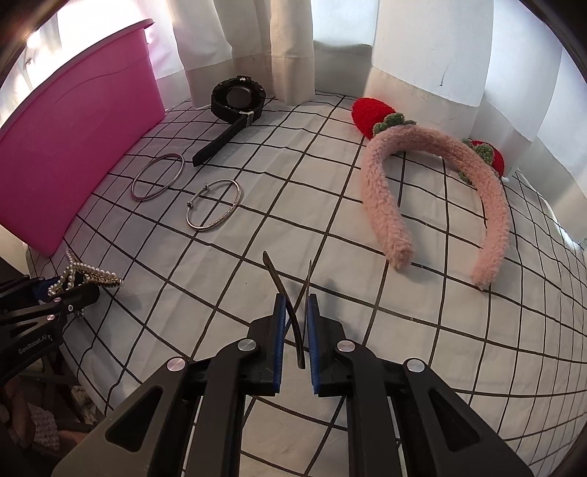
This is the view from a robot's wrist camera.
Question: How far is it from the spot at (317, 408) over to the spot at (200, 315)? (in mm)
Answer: ~94 millimeters.

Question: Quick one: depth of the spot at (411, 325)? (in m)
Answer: ~0.125 meters.

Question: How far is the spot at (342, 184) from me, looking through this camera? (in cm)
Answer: ~18.2 centimeters.

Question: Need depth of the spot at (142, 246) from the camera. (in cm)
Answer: ~16.5 centimeters.

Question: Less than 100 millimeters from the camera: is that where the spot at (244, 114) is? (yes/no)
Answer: No.

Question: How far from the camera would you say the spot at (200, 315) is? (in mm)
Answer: ~135 millimeters.

